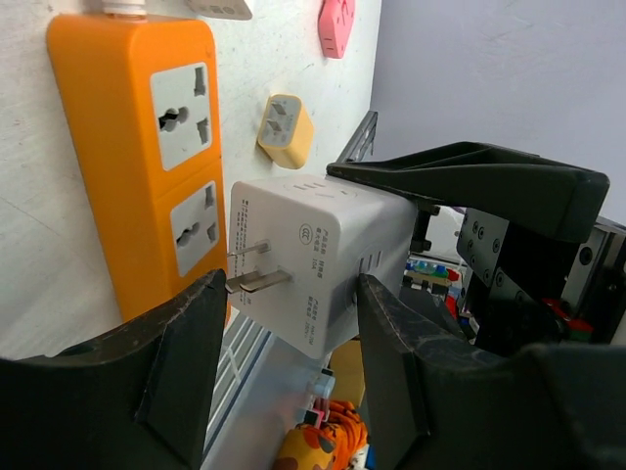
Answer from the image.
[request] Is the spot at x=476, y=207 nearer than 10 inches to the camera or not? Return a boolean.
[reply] true
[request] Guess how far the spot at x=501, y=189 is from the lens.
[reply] Approximately 5.3 inches.
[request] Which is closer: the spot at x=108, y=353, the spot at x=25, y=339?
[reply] I'd say the spot at x=108, y=353.
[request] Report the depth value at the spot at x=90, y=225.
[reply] About 6.0 inches from the camera.
